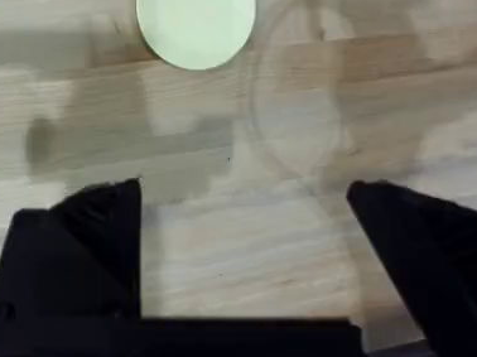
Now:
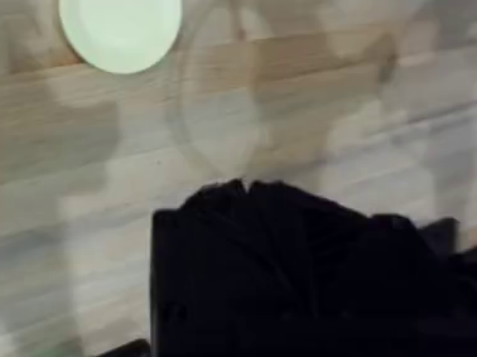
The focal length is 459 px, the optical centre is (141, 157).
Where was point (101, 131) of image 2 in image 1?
[173, 125]
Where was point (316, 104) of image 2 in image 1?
[406, 108]
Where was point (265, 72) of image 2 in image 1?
[347, 73]
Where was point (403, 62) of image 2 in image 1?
out of view
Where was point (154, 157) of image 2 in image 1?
[225, 153]
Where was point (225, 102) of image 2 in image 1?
[301, 102]
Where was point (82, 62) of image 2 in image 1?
[157, 58]
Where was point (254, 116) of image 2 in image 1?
[333, 118]
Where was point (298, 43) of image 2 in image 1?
[385, 44]
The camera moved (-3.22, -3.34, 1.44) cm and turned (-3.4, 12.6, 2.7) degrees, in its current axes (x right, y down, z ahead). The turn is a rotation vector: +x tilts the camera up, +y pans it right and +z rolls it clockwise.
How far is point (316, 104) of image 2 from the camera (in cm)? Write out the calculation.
In image 1: (406, 108)
Lens distortion: small
Without the rotation = (406, 108) rotated by (3.4, -12.6, -2.7) degrees = (284, 77)
Shift in x = 284 - 316 = -32 px
Pixels from centre = 284 - 141 = 143 px
Depth = (focal length * move right - pixels from centre * move ahead) / shift = (459 * (-3.22) - 143 * 1.44) / (-32) = (-1477.98 - 205.92) / (-32) = -1683.9 / (-32) = 52.6 cm
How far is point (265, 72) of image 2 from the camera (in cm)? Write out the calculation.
In image 1: (347, 73)
Lens distortion: small
Without the rotation = (347, 73) rotated by (3.4, -12.6, -2.7) degrees = (232, 44)
Shift in x = 232 - 265 = -33 px
Pixels from centre = 232 - 141 = 91 px
Depth = (focal length * move right - pixels from centre * move ahead) / shift = (459 * (-3.22) - 91 * 1.44) / (-33) = (-1477.98 - 131.04) / (-33) = -1609.02 / (-33) = 48.8 cm
